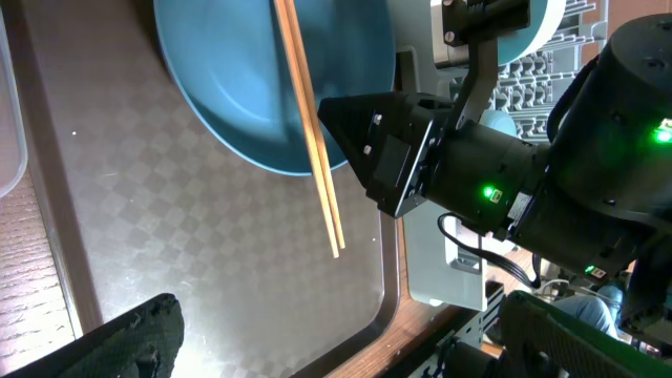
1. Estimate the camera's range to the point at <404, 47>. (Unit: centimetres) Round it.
Around 37 centimetres.
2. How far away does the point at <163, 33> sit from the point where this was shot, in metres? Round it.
Around 0.21 metres.
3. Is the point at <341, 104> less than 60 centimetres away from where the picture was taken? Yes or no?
Yes.
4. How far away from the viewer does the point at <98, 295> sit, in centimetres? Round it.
Around 22 centimetres.
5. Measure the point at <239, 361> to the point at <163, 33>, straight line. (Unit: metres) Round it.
Around 0.26 metres.
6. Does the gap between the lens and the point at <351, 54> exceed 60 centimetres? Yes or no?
No.
